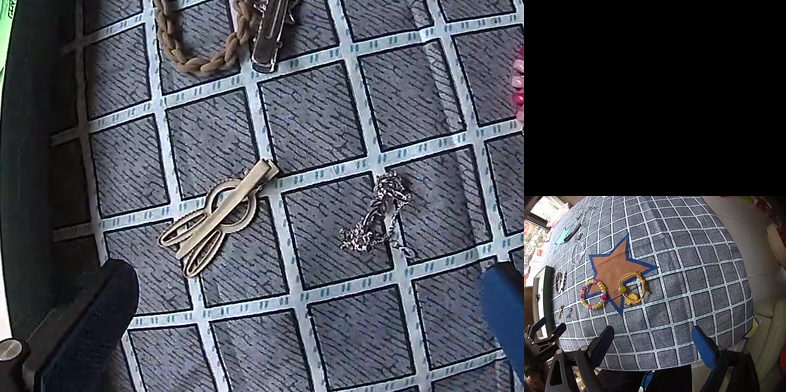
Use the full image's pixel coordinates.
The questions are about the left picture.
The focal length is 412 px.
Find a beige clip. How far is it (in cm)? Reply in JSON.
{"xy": [218, 216], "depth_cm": 15.0}
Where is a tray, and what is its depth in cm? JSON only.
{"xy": [28, 64], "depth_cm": 14.8}
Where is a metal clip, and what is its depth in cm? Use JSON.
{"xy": [277, 4], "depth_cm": 15.5}
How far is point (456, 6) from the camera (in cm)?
15.5
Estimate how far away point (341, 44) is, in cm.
15.5
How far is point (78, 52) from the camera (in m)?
0.169
